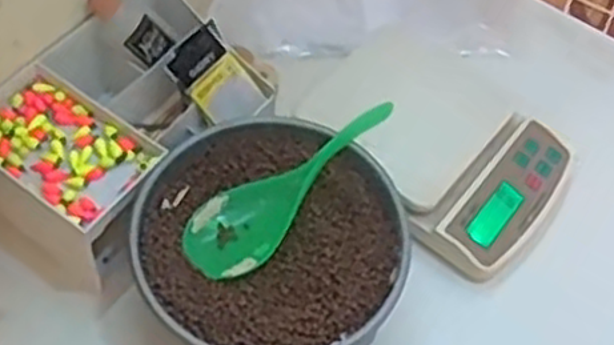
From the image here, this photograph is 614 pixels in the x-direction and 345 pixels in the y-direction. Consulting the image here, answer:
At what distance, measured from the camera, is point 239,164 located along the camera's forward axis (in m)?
0.707

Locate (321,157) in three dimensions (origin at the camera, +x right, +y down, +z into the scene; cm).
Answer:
(1.1, -1.2, 69.4)

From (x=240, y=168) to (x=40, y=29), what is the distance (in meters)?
0.194

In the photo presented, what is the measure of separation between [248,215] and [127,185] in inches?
3.73

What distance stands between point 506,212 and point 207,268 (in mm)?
261

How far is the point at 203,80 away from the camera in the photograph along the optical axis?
0.780 metres

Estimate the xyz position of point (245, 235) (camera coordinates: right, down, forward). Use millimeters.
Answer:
(-45, 45, 673)

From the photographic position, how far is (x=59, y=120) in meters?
0.715

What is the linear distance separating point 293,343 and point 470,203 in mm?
217

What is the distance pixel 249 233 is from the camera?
673mm

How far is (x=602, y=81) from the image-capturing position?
0.876 metres

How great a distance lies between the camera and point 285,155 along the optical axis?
2.331 feet

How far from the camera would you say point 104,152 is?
27.65 inches

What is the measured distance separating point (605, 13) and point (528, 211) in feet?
1.817

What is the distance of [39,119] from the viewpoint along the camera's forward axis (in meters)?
0.715

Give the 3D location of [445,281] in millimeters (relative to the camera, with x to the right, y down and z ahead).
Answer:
(112, 87, 740)

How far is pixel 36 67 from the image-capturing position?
724mm

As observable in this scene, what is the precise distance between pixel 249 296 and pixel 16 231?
232mm
